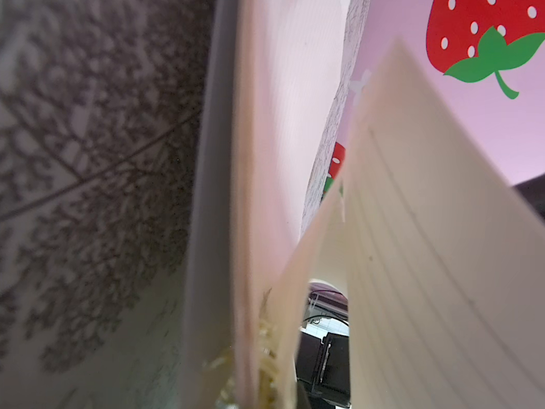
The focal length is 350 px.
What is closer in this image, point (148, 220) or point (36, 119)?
point (36, 119)

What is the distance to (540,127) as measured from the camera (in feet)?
1.681

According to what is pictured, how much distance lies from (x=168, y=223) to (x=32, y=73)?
0.144 ft

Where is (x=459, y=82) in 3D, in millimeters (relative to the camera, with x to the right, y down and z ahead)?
(290, -177, 519)

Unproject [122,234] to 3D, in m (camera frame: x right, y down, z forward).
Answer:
(-0.026, 0.005, 0.062)

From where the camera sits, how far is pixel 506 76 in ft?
1.618

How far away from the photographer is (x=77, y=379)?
0.064m

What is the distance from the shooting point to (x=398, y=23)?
19.95 inches

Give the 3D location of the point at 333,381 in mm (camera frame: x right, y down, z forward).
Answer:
(89, 239, 504)

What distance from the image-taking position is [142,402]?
94 millimetres

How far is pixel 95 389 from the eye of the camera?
0.070 m

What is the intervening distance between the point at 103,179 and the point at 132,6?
23 millimetres

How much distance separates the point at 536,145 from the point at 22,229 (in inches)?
26.26

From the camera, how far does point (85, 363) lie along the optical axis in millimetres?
64

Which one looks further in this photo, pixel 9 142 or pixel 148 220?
pixel 148 220

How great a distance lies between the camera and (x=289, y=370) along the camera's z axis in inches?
3.28

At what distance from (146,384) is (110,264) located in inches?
1.83

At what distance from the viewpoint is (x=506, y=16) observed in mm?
457

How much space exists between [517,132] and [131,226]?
24.86 inches
